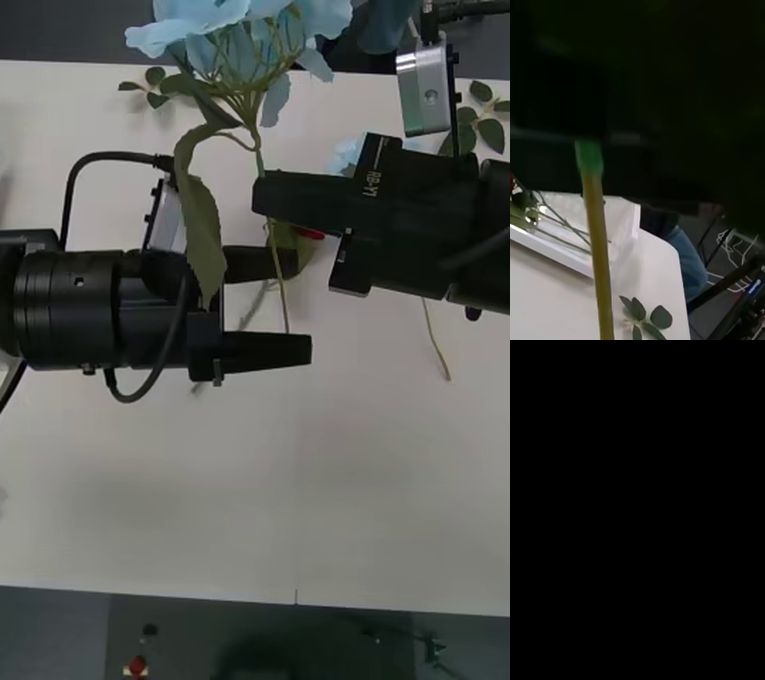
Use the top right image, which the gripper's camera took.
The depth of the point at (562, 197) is 854 mm.
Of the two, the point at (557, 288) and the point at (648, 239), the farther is the point at (648, 239).
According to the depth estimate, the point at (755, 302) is 1129 mm from the camera.
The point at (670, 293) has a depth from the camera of 761 mm.
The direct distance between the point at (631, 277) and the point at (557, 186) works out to 665 mm.
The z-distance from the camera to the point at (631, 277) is 739 mm.
